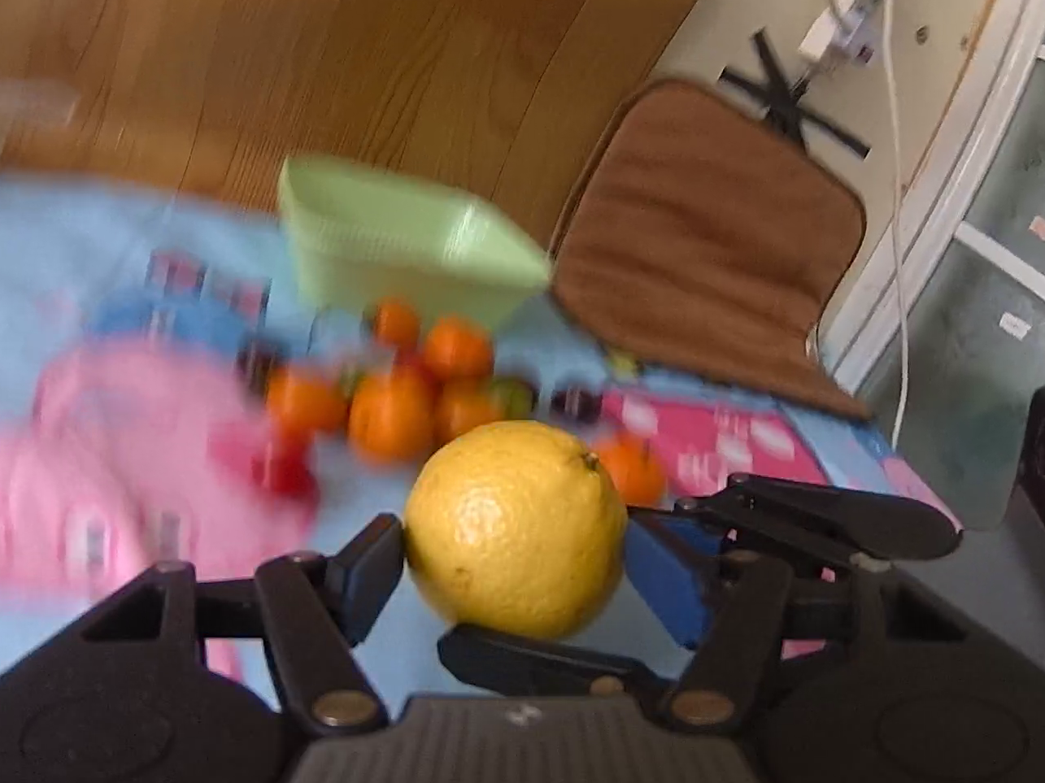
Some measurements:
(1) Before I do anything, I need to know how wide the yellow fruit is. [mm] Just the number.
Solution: 54
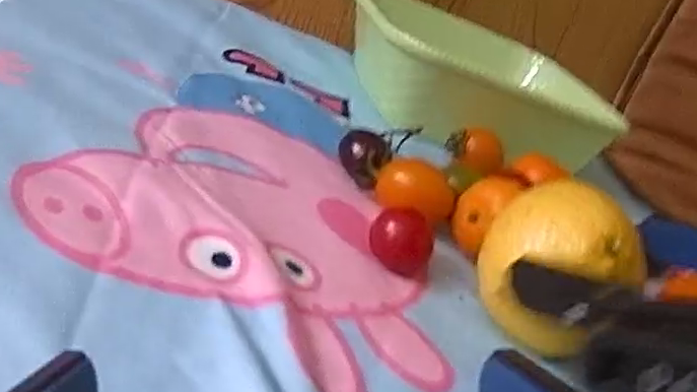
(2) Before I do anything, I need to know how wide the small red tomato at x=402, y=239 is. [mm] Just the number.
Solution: 25
